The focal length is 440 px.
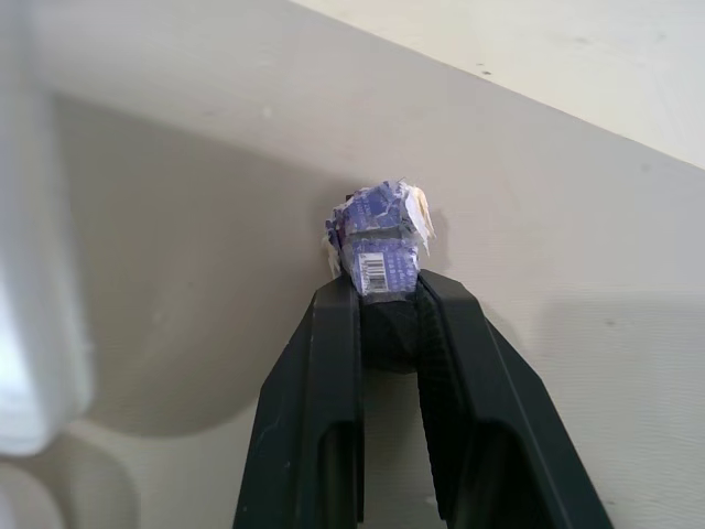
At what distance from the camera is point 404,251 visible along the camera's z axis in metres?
0.093

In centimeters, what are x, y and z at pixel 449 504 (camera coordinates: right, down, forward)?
(1.6, 3.8, 6.8)

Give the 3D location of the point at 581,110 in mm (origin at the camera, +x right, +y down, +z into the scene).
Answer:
(81, -54, 149)

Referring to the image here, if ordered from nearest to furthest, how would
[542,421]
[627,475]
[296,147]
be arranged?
[542,421], [627,475], [296,147]

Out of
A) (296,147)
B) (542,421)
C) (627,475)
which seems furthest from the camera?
(296,147)

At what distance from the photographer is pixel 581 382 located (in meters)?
0.099

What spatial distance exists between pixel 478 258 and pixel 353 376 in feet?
0.205

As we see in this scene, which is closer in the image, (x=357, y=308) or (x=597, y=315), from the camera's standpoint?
(x=357, y=308)

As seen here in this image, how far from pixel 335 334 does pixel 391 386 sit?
1.02 inches

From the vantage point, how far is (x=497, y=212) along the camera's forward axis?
0.122 metres

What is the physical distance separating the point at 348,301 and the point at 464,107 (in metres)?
0.094

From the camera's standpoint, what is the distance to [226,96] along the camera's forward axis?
0.135 metres

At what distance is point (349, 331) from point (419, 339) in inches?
0.73

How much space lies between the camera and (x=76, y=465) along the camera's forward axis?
0.079m

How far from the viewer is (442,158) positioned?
131 millimetres

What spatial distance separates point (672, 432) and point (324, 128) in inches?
4.58

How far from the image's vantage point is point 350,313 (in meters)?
0.076

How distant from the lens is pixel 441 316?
74 mm

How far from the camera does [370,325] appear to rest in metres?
0.085

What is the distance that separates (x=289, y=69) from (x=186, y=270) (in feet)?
0.268

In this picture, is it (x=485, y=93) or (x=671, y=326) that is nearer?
(x=671, y=326)

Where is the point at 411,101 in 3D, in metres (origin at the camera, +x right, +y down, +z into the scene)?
(0.021, -0.054, 0.142)

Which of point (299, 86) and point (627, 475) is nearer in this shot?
point (627, 475)
